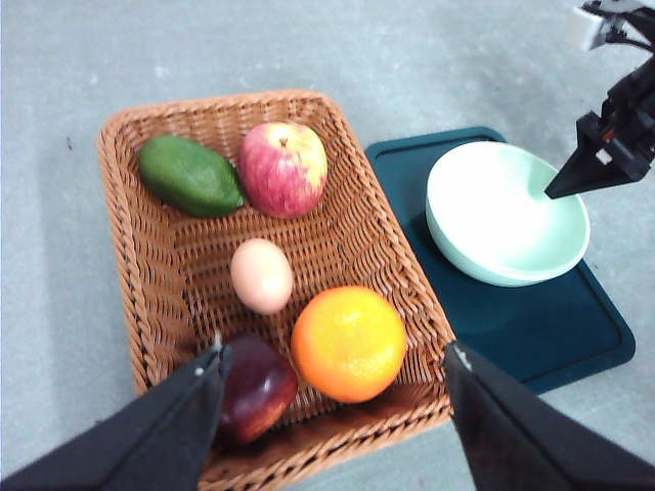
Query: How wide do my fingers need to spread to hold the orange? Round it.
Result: 0.07 m
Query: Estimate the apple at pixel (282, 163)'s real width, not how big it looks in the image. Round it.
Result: 0.07 m
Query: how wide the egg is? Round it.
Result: 0.04 m
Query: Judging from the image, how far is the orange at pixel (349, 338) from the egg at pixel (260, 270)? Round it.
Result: 0.08 m
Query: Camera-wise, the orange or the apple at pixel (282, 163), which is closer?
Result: the orange
